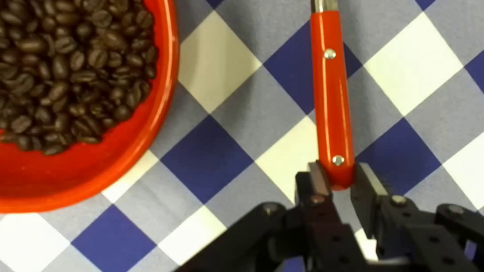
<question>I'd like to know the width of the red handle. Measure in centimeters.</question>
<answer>About 1.7 centimeters.</answer>
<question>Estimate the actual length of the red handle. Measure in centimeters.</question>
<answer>About 9.0 centimeters.</answer>
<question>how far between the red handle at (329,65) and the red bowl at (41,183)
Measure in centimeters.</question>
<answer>About 15.7 centimeters.</answer>
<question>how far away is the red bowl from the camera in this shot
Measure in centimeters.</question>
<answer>About 16.6 centimeters.</answer>
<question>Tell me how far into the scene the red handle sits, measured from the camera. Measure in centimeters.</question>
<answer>About 16.3 centimeters.</answer>
